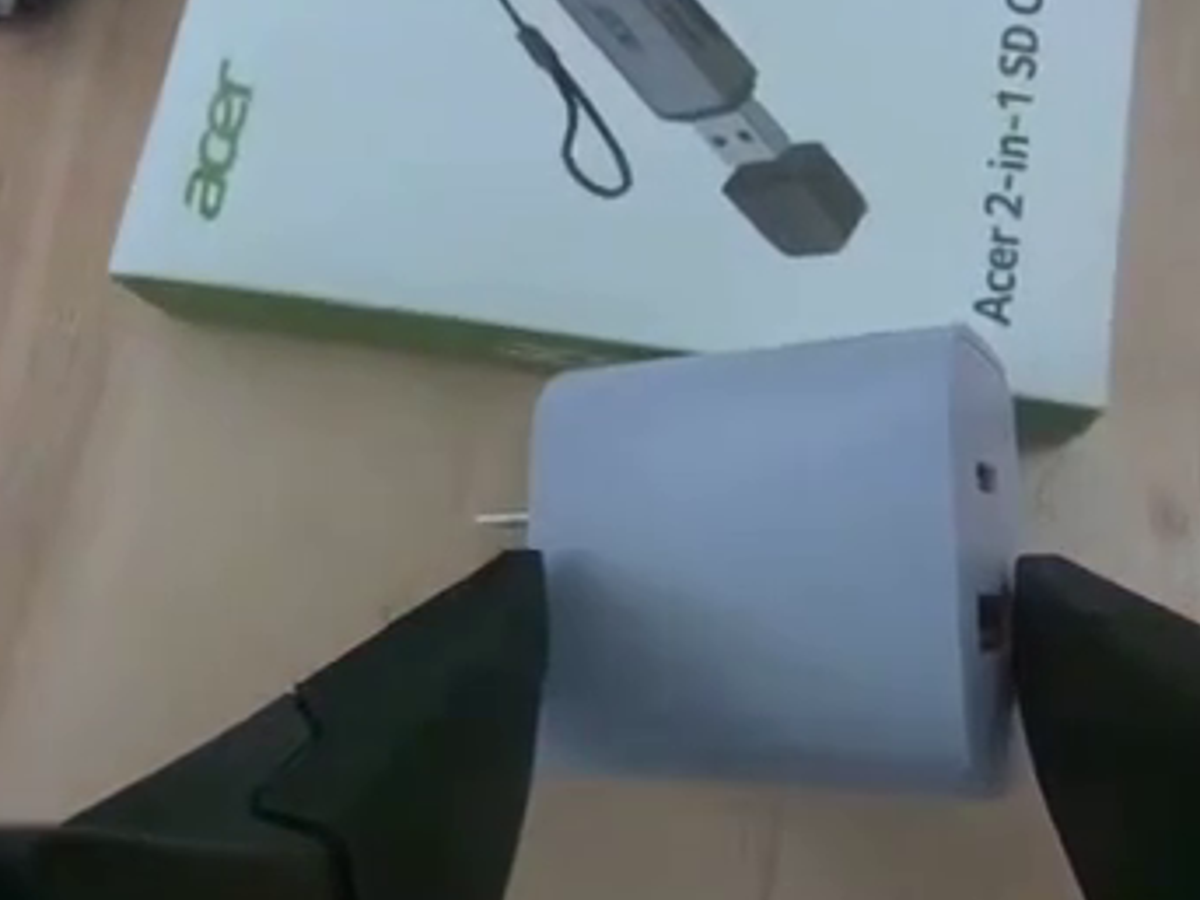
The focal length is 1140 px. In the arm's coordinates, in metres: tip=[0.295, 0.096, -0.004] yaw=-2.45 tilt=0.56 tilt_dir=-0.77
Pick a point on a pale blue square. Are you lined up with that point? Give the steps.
Pale blue square: pixel (767, 607)
Spot straight below the gripper: (781, 590)
Error right in the image ≈ -0.002 m
Error up in the image ≈ -0.002 m
Image right, in the arm's axes = (cos(yaw), sin(yaw)) = (cos(-2.45), sin(-2.45)) = (-0.770, -0.638)
Image up, in the arm's axes = (-sin(yaw), cos(yaw)) = (0.638, -0.770)
Move = error right × image right + error up × image up = -0.002 × (-0.770, -0.638) + (-0.002) × (0.638, -0.770) = (0.000, 0.003) m
Goal = tip + move = (0.295, 0.096) + (0.000, 0.003) = (0.295, 0.099) m
Length of the move = √(0.000² + 0.003²) = 0.003 m
Lined up (within 0.02 m)? 0.003 < 0.02, so yes
